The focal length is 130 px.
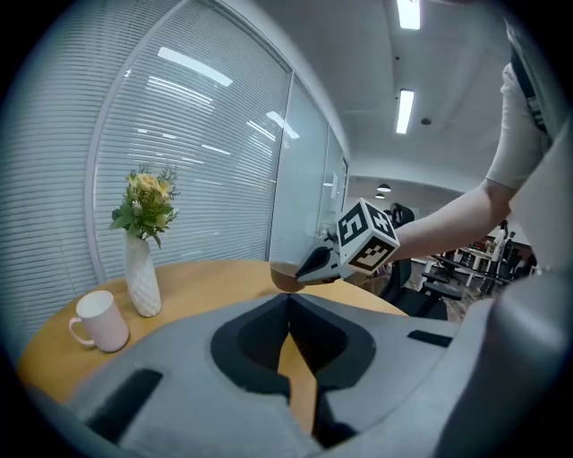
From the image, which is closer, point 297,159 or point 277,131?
point 277,131

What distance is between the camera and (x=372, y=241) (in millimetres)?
148

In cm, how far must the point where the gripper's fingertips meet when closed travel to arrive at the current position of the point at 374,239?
11.3

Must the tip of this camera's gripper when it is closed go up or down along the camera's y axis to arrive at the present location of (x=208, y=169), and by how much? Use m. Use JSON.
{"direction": "up", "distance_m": 0.355}

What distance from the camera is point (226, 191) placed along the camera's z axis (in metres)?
0.725

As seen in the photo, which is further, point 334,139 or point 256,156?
point 334,139

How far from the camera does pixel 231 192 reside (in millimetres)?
756

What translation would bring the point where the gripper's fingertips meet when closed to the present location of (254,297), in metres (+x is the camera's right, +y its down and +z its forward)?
(-0.100, 0.154, 0.259)

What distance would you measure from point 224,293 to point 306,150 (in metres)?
1.484

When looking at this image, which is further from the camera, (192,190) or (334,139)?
(334,139)

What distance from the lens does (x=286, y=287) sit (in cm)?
29.4

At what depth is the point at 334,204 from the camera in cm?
260.5

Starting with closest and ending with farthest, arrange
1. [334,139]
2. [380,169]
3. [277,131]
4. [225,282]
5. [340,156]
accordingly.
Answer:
[225,282] → [277,131] → [334,139] → [340,156] → [380,169]

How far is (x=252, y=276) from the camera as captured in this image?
48.3 centimetres

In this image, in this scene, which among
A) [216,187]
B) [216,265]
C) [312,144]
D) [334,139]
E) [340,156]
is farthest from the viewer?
[340,156]

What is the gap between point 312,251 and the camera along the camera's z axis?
0.927ft

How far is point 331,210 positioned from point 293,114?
6.101ft

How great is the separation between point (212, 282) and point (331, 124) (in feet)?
8.130

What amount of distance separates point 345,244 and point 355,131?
3.982 metres

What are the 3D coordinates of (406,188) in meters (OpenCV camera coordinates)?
(4.046, -1.334, 3.567)

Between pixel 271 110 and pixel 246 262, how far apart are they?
3.541ft

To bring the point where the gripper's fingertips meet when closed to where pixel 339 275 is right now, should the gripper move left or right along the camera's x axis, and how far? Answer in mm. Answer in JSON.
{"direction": "right", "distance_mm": 81}

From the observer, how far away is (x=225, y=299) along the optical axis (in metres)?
0.338

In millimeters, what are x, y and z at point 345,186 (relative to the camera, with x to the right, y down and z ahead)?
(1525, -1066, 3233)

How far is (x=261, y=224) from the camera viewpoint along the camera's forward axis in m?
1.030

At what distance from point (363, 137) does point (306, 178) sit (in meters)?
2.945

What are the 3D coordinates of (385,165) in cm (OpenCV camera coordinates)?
(256.6, -160.0, 284.0)
